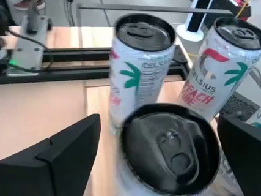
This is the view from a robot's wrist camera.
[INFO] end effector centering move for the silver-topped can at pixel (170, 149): Right by 0.1 inches; down by 0.2 inches.
